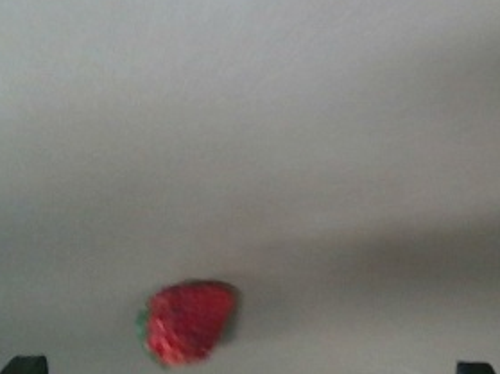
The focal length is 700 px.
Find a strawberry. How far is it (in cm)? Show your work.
Pixel: (181, 321)
Opposite edges: (138, 323), (224, 323)
Size in pixels = 224 - 138 = 86 px
Real size ≈ 3.6 cm
Distance = focal length × real size / size in pixels = 700 × 3.6 / 86 = 29.3 cm
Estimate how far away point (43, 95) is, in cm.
28.1
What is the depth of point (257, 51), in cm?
25.6
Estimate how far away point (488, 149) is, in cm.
24.4
